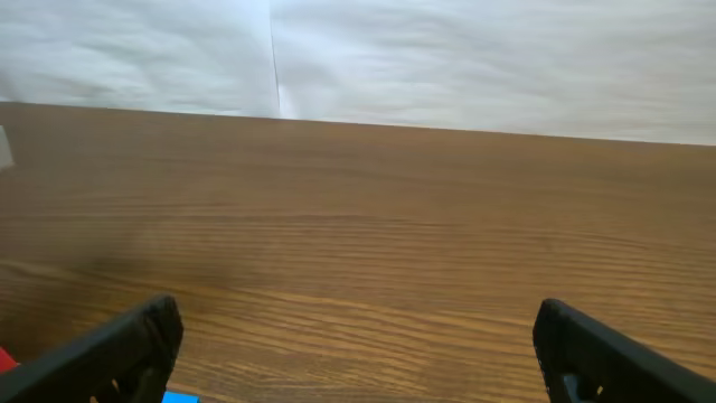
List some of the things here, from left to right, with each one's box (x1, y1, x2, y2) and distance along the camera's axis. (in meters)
white object: [0, 0, 277, 116]; 0.603 m
white object: [272, 0, 716, 144]; 0.523 m

